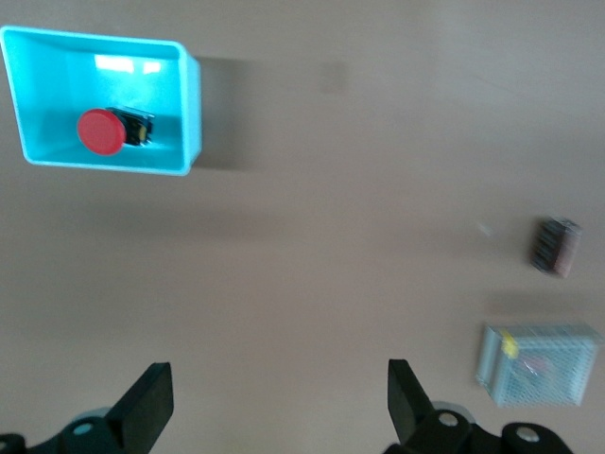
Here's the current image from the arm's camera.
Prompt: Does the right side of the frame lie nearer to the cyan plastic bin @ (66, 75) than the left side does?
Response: no

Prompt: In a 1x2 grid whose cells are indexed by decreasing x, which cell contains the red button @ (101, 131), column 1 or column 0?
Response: column 1

